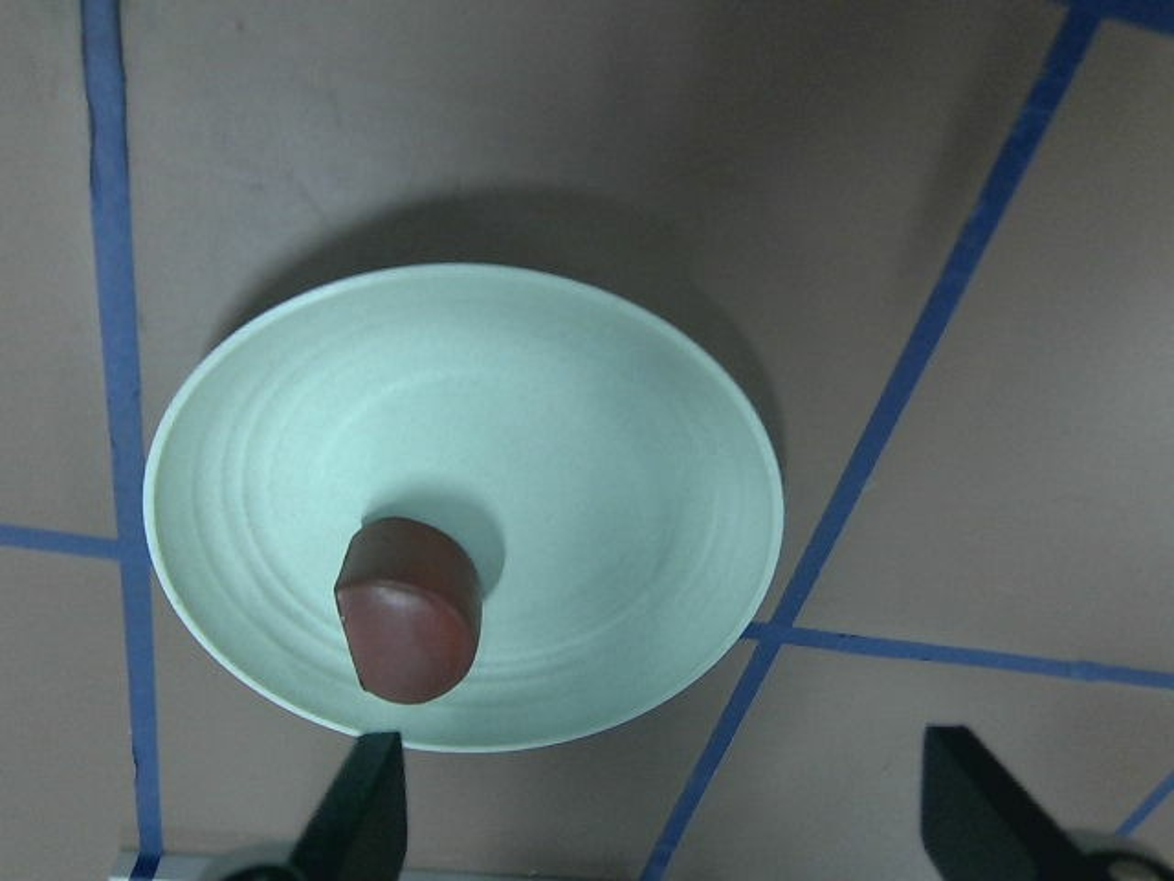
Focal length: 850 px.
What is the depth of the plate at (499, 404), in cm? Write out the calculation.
True size ≈ 19.3 cm
Edges: (145, 507), (782, 507)
Size in pixels = 782 − 145 = 637 px
Depth = focal length × true size / size in pixels = 850 × 19.3 / 637 = 25.8 cm
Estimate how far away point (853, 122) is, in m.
0.229
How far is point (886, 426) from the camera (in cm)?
28.7
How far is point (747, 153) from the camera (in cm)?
23.2
